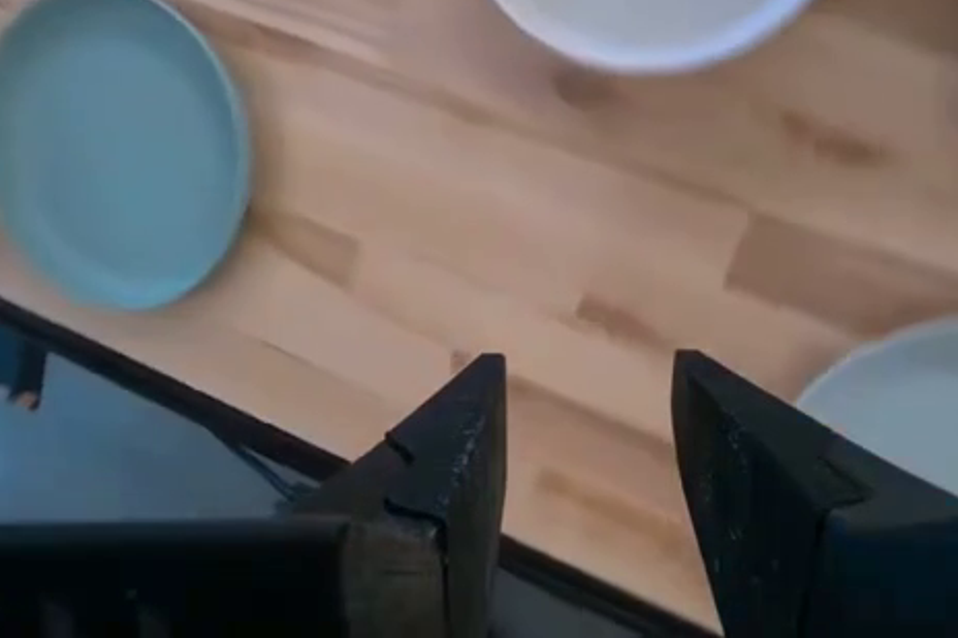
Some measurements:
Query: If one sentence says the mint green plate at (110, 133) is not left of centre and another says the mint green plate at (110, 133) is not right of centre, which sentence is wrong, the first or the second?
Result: the first
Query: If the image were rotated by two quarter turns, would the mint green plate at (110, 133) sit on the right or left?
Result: right
